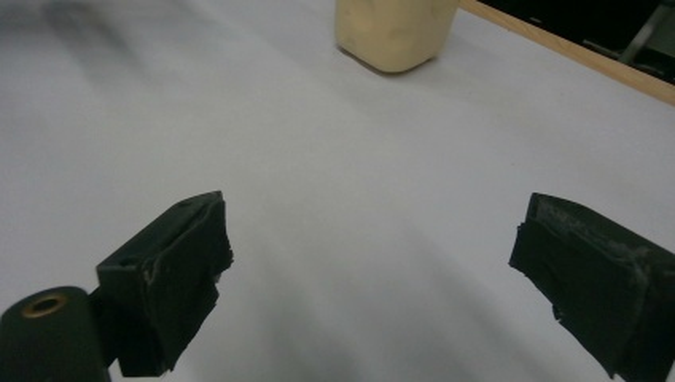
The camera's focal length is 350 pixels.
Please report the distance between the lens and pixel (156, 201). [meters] 0.195 meters
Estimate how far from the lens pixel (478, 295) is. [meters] 0.174 meters
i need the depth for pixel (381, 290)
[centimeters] 17.2 centimeters
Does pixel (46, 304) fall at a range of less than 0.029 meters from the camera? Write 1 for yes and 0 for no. 0
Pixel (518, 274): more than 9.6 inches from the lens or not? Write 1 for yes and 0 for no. 0
